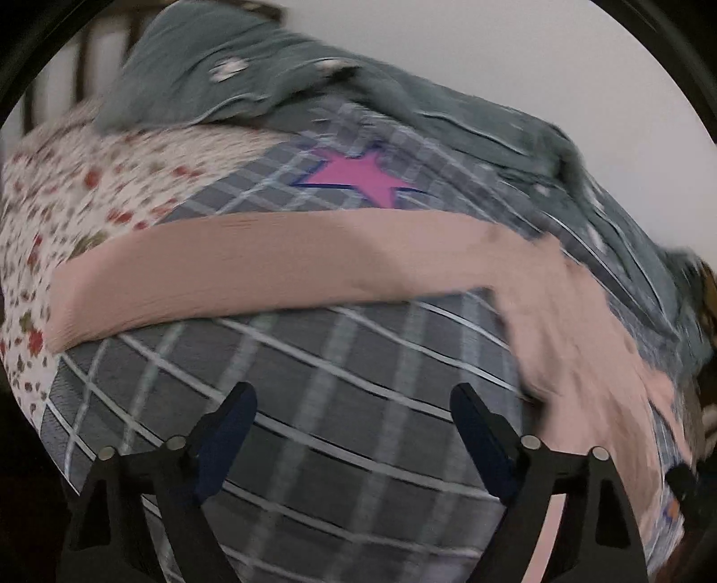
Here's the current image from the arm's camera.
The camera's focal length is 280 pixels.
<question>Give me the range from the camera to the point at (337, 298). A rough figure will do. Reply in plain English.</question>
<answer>Close to 16 cm.</answer>
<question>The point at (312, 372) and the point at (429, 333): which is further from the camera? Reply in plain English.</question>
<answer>It would be the point at (429, 333).</answer>
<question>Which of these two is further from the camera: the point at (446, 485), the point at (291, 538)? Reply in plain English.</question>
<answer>My answer is the point at (446, 485).</answer>
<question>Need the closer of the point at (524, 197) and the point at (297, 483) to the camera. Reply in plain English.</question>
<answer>The point at (297, 483) is closer.</answer>
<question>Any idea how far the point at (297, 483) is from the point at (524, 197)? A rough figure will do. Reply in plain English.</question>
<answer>About 46 cm, straight-line.</answer>
